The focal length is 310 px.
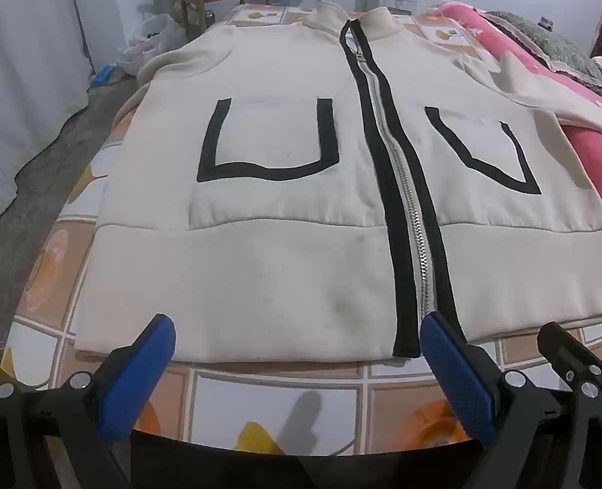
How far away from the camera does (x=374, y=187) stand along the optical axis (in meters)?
0.227

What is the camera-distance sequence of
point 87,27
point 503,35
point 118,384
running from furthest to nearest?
point 87,27 → point 503,35 → point 118,384

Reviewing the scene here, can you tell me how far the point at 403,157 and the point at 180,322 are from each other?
0.211 meters

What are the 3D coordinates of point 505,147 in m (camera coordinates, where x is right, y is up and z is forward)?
(0.231, 0.107, 0.280)

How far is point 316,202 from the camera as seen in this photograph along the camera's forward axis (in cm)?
22.0

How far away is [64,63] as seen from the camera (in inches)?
37.63

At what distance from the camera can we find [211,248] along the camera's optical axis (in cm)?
20.1

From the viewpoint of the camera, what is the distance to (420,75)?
1.179ft

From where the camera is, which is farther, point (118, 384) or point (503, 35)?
point (503, 35)

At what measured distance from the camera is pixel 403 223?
205 mm

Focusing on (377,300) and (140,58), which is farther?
(140,58)

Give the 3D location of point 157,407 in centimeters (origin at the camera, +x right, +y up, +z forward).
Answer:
(-8.6, -10.0, 15.4)

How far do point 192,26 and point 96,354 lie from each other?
1817mm

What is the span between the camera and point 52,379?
14.7cm

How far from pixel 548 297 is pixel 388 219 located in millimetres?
149

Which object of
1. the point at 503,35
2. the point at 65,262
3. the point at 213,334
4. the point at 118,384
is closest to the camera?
the point at 118,384

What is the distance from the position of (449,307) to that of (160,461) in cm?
20.0

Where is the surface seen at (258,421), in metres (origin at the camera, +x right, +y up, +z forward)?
(-0.024, -0.101, 0.154)

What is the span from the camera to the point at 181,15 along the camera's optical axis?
50.70 inches

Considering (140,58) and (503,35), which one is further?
(140,58)

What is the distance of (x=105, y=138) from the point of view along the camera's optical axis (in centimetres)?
103.4

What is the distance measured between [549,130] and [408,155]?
23.9 cm

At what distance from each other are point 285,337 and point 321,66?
0.336 metres
